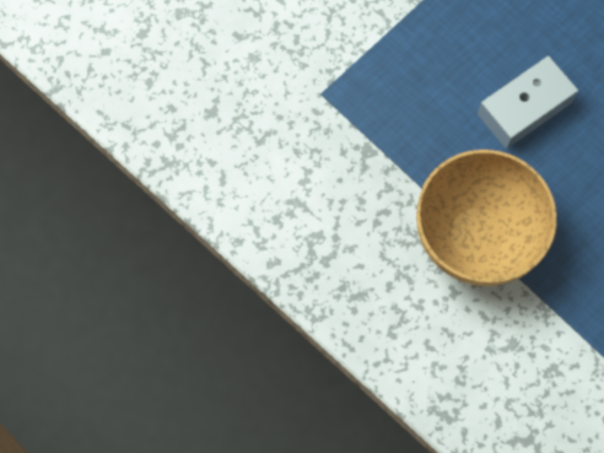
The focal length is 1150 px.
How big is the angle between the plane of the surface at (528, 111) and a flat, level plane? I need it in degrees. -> 0°
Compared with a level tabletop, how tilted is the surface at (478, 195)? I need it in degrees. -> 36°
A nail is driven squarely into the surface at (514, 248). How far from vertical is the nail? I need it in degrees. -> 38°
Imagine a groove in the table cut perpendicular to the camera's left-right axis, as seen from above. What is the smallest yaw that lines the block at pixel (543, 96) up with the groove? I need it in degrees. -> 56°
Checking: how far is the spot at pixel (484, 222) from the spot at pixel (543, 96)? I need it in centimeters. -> 10.8 centimetres
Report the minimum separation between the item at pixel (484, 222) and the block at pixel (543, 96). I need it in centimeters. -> 2.7 centimetres
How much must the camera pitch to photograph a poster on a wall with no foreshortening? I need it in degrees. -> 72°
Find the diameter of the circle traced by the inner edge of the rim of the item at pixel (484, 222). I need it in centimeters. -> 9.6 centimetres
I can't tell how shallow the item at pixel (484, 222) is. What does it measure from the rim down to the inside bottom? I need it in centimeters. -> 4.6 centimetres
